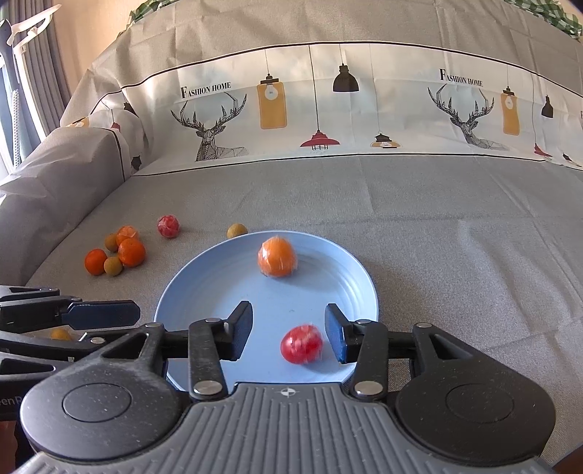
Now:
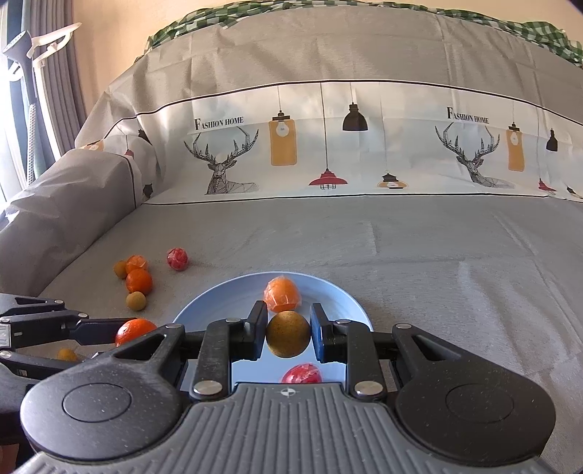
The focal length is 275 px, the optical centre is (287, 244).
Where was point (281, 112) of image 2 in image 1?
[269, 75]
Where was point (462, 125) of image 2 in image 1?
[456, 87]
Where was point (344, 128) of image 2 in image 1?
[335, 89]
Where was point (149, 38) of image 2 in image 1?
[131, 13]
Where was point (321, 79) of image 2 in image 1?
[310, 41]
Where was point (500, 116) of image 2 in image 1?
[494, 80]
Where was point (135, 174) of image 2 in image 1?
[122, 146]
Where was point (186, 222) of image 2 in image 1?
[176, 190]
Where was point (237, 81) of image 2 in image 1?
[223, 47]
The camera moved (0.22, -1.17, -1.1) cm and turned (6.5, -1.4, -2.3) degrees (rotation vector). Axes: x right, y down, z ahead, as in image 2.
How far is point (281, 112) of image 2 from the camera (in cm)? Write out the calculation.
Same point in image 1: (269, 75)
Lens distortion: too large to triangulate
Depth by eye ≈ 57.2 cm
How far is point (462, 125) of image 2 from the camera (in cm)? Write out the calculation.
Same point in image 1: (456, 87)
Lens distortion: too large to triangulate
Depth by eye ≈ 50.9 cm
